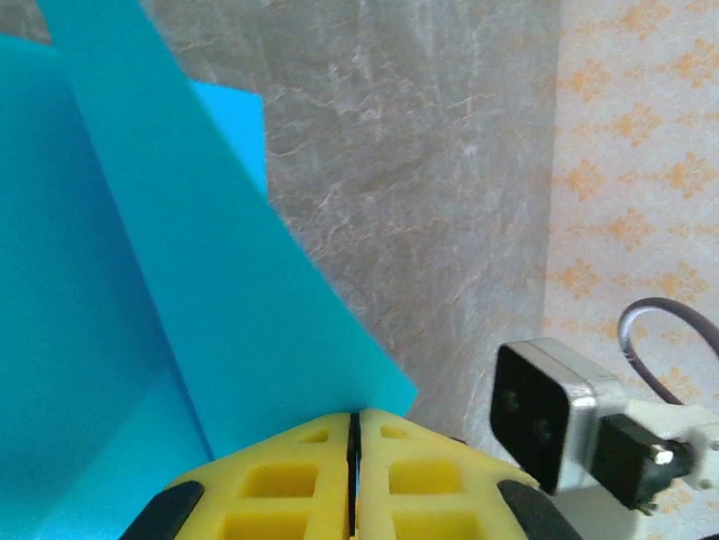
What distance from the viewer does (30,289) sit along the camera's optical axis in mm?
82

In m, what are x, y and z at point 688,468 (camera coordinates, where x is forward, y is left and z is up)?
(0.133, -0.101, -0.060)

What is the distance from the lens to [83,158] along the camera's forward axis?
0.086 meters

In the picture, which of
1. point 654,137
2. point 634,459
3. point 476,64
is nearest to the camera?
point 634,459

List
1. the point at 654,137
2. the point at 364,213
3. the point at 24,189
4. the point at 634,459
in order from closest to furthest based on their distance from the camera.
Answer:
the point at 24,189, the point at 634,459, the point at 364,213, the point at 654,137

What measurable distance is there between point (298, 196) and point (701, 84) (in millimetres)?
654

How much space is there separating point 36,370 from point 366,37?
0.529ft

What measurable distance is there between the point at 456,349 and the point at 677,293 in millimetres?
459

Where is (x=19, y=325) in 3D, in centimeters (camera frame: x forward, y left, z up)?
(8.1, 6.2, -1.0)

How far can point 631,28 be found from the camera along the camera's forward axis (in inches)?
23.47

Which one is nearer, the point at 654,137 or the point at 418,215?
the point at 418,215

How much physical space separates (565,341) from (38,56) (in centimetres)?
70.3

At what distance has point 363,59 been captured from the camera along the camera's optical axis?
0.177 m

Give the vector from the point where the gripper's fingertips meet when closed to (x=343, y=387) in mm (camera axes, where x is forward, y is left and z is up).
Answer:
(-4, 3, 11)

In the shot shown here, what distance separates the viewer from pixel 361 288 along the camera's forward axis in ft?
0.612

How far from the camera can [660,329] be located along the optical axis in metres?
0.594

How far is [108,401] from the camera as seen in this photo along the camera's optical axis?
0.094m

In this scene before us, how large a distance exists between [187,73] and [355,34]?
0.087m

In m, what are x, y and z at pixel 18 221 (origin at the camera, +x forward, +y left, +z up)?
(0.079, 0.061, 0.009)

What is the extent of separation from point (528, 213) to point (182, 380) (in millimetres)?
444

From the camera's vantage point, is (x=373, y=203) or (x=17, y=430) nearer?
(x=17, y=430)

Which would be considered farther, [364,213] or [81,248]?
[364,213]

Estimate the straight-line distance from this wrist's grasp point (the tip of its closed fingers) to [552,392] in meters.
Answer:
0.081

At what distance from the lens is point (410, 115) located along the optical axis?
0.216m

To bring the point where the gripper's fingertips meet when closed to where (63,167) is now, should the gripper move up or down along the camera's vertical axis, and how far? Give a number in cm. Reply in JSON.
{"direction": "up", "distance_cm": 5.5}

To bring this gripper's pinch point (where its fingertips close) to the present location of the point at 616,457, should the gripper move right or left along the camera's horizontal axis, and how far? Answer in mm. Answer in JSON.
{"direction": "right", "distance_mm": 78}

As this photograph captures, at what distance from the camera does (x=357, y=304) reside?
18.5 cm
